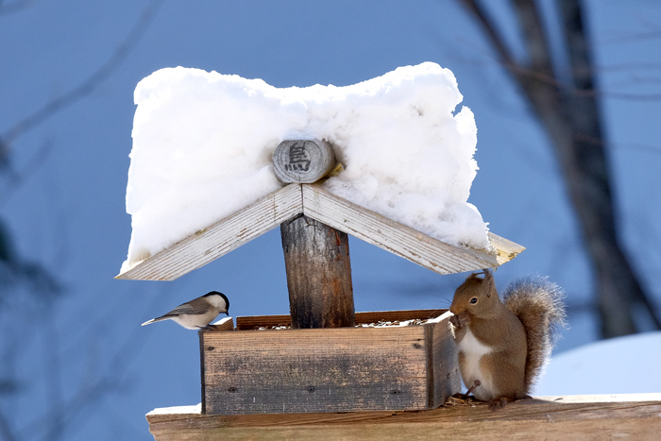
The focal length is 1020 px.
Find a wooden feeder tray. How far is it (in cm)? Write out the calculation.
Location: (328, 364)
Edge pixels: (201, 370), (456, 359)
Span in the image = √((456 - 201)² + (370 - 359)²) = 255 px
Real span ≈ 32.6 cm
Distance = focal length · real span / span in the image = 1020 · 32.6 / 255 = 130.4 cm
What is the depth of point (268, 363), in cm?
131.4
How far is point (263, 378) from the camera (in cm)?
131.4
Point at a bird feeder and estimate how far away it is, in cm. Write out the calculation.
Location: (321, 304)
Edge pixels: (171, 247), (454, 355)
Span in the image = √((454 - 171)² + (355 - 247)²) = 303 px
Real span ≈ 38.5 cm
Distance = focal length · real span / span in the image = 1020 · 38.5 / 303 = 129.6 cm
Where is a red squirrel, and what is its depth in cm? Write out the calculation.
Location: (504, 334)
Edge pixels: (489, 406), (518, 280)
Span in the image = √((518 - 489)² + (406 - 280)²) = 129 px
Real span ≈ 17.7 cm
Distance = focal length · real span / span in the image = 1020 · 17.7 / 129 = 140.0 cm
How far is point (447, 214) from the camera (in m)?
1.285
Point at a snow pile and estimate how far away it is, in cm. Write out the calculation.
Location: (255, 116)
Edge pixels: (130, 156), (473, 147)
Span in the image = √((473 - 130)² + (156 - 147)²) = 343 px
Real span ≈ 43.6 cm
Distance = focal length · real span / span in the image = 1020 · 43.6 / 343 = 129.7 cm
